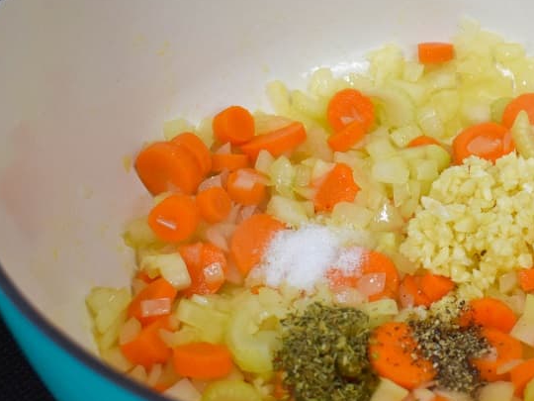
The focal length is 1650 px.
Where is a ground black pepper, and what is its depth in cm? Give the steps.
Pixel: (451, 347)
Endpoints: (433, 309), (473, 392)
Size in the image = sqrt((473 - 433)^2 + (392 - 309)^2) = 92 px
Physical size ≈ 2.6 cm
Depth = focal length * physical size / size in the image = 1650 * 2.6 / 92 = 46.6 cm
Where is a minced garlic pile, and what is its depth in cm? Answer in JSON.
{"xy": [506, 216], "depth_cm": 50.0}
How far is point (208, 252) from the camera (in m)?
0.509
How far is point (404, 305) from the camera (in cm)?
50.4
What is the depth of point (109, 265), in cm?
51.6
